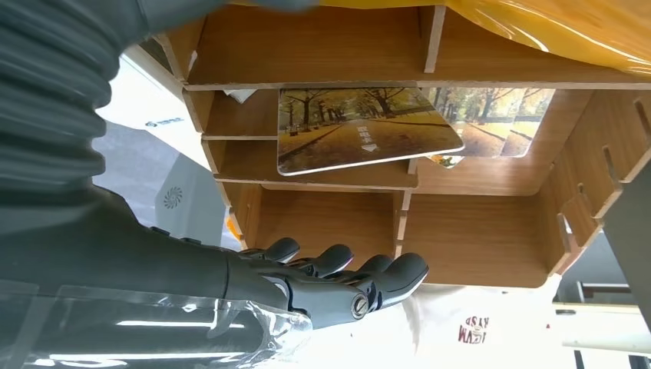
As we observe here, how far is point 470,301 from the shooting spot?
0.753 metres

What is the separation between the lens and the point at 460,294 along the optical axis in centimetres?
75.6

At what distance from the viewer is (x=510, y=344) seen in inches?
29.55

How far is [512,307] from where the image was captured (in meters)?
0.756
